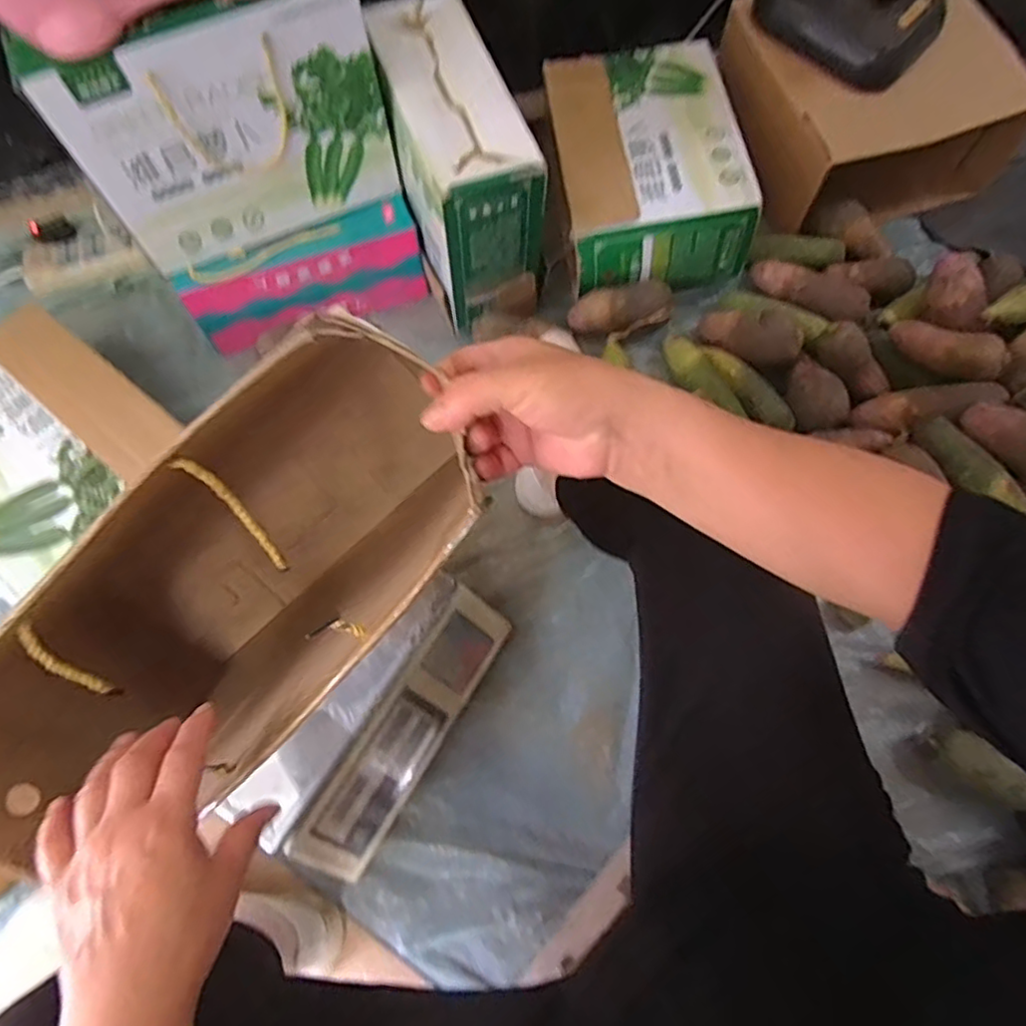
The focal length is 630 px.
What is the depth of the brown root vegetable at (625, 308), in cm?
95.3
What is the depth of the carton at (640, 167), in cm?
96.1
